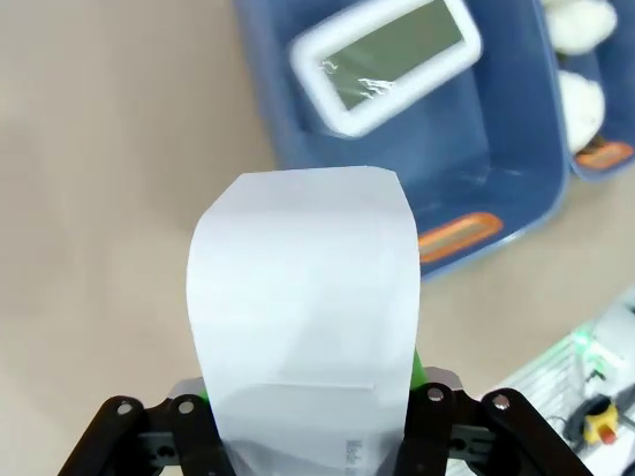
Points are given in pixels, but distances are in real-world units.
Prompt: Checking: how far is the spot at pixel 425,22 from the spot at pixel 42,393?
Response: Looks like 16.1 in.

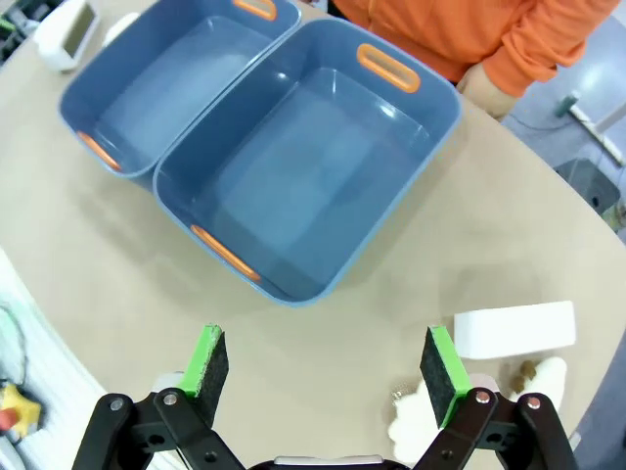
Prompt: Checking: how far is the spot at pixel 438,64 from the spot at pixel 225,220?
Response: Looks like 16.4 in.

